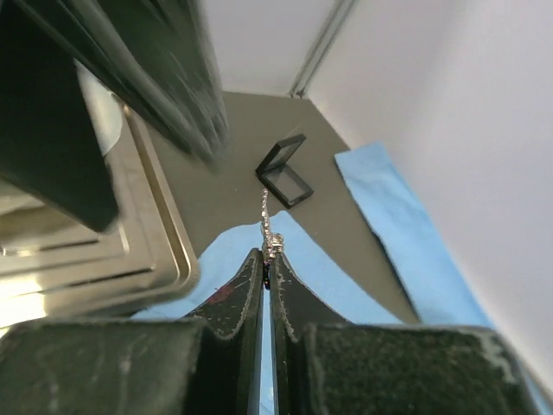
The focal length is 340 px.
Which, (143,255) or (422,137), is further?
(422,137)

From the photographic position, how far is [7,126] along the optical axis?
0.382ft

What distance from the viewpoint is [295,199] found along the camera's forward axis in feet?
1.732

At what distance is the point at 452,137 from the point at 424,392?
0.646 metres

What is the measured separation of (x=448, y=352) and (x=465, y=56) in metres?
0.656

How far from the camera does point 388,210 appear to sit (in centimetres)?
60.7

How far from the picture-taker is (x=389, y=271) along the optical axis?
52.1cm

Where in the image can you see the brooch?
[269, 232]

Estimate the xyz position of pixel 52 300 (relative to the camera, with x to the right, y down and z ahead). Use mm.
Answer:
(-198, 80, 296)

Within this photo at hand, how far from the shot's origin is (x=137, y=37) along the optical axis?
0.074m

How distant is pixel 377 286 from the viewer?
19.16 inches

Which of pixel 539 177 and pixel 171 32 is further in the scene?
pixel 539 177

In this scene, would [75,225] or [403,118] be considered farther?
[403,118]

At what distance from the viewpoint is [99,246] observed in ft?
1.140

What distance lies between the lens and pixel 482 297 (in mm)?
581

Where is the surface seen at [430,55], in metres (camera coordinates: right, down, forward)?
(0.274, -0.274, 0.594)

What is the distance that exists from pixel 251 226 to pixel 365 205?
0.806 ft

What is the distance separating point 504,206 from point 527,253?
81 mm
